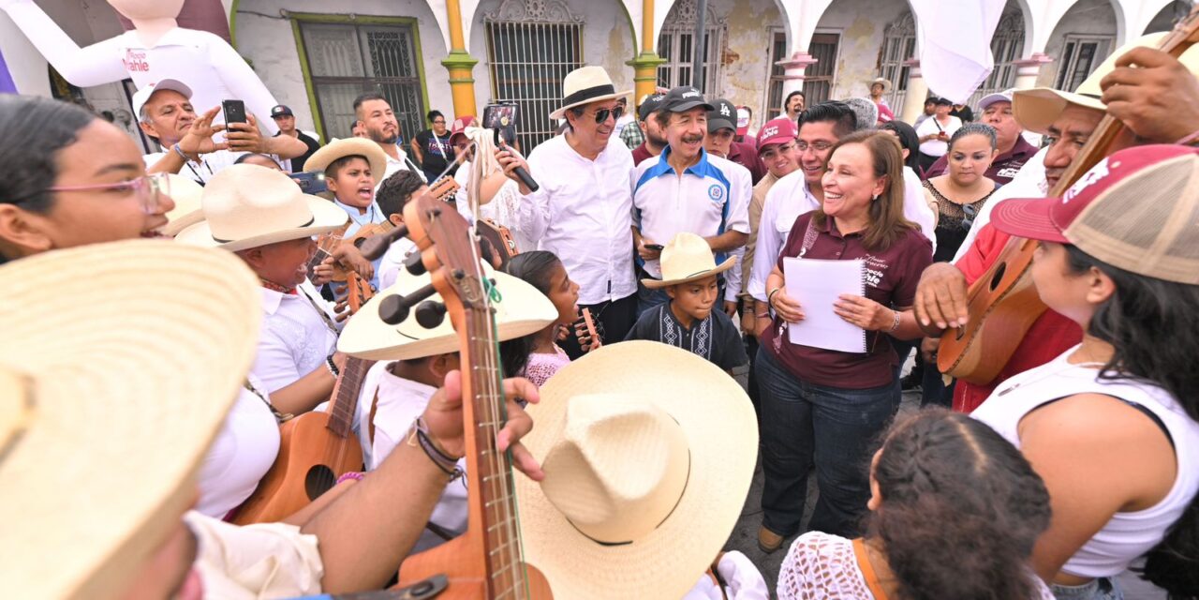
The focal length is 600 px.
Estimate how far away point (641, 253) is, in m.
2.441
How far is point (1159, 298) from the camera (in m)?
0.981
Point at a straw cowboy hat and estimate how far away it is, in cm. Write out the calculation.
Location: (440, 338)
Endpoints: (337, 341), (551, 303)
Apparent size = √((551 - 337)² + (341 - 303)²) = 217 px
True size ≈ 44.1 cm
Depth = focal length · true size / apparent size = 600 · 44.1 / 217 = 121.9 cm
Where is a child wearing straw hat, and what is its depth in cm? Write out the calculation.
Location: (692, 305)
Endpoints: (673, 239), (729, 373)
Apparent size = √((729 - 673)² + (373 - 239)²) = 145 px
True size ≈ 48.4 cm
Depth = focal length · true size / apparent size = 600 · 48.4 / 145 = 200.3 cm
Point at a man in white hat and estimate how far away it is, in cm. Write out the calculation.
Location: (584, 201)
Endpoints: (569, 73), (606, 339)
Apparent size = √((606 - 569)² + (339 - 73)²) = 269 px
True size ≈ 108.3 cm
Depth = focal length · true size / apparent size = 600 · 108.3 / 269 = 241.6 cm
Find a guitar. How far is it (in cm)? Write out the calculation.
Location: (315, 442)
Endpoints: (276, 521), (369, 283)
Apparent size = √((369 - 276)² + (521 - 283)²) = 256 px
True size ≈ 56.5 cm
Depth = focal length · true size / apparent size = 600 · 56.5 / 256 = 132.4 cm
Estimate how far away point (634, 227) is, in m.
2.567
